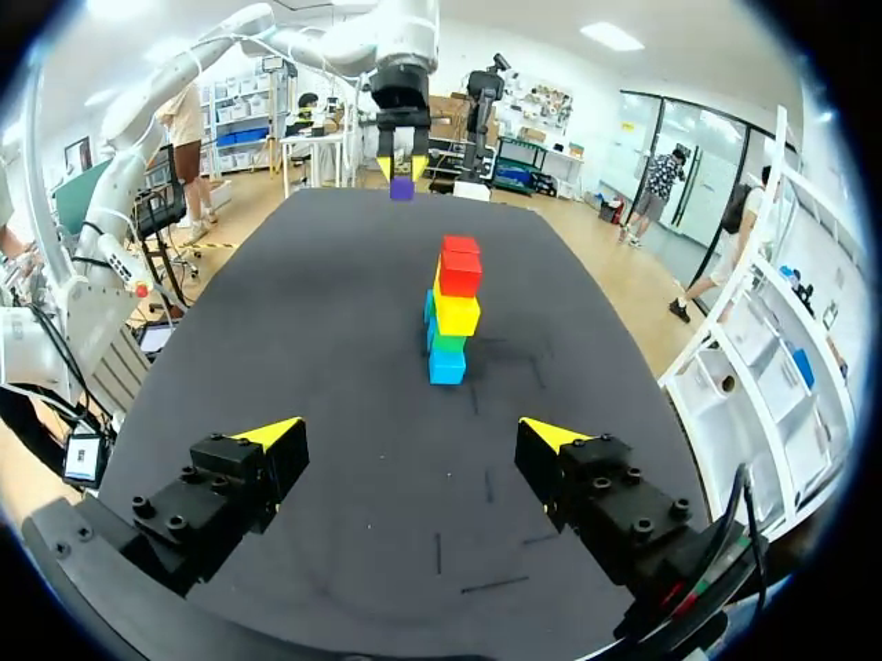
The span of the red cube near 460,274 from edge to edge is 1.4 inches.
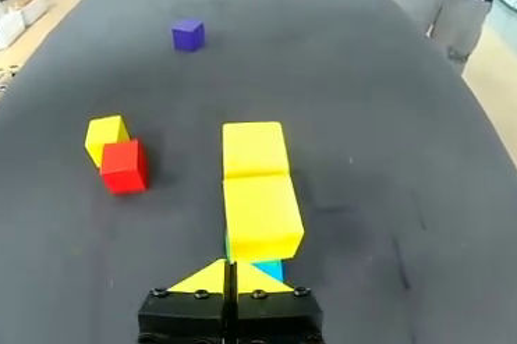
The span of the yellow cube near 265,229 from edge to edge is 1.2 inches.
